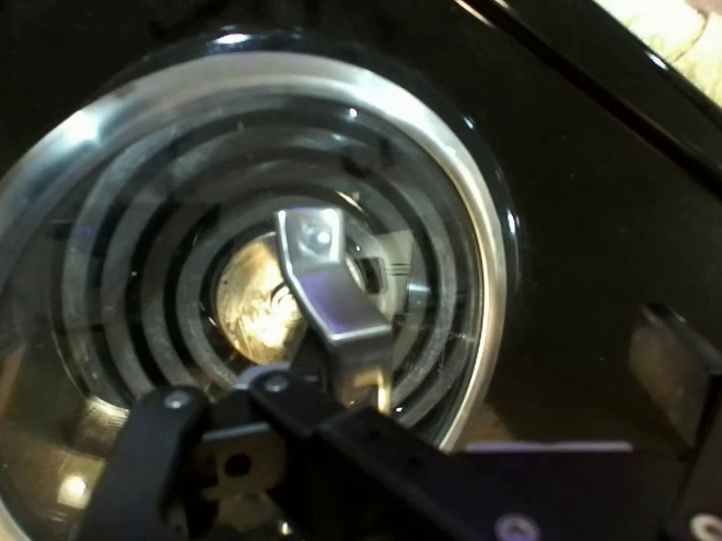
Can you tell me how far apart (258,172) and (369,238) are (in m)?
0.045

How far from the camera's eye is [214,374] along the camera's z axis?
199 mm

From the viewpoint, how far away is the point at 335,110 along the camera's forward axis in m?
0.186

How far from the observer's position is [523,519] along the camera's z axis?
7.0 cm

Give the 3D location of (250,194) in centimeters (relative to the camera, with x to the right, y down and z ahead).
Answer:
(-3.7, -2.6, 18.9)

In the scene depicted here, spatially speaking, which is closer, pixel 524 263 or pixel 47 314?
pixel 47 314

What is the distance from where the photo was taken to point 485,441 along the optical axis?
24.9 cm

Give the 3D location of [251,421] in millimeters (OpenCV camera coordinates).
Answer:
(-22, 31, 113)

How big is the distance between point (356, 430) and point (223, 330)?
0.116 m

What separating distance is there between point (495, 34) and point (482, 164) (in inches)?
1.85

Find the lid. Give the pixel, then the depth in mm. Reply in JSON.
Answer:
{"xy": [298, 74], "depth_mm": 181}

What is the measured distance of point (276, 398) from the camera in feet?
0.363

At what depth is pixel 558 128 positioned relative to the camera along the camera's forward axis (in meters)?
0.215

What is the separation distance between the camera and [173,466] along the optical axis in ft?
0.298

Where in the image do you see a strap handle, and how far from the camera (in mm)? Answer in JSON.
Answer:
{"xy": [336, 294], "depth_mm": 159}

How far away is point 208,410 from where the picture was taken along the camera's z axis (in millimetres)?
108

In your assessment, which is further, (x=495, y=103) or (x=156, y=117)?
(x=495, y=103)

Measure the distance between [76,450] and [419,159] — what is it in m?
0.157

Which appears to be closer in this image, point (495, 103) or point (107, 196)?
point (107, 196)
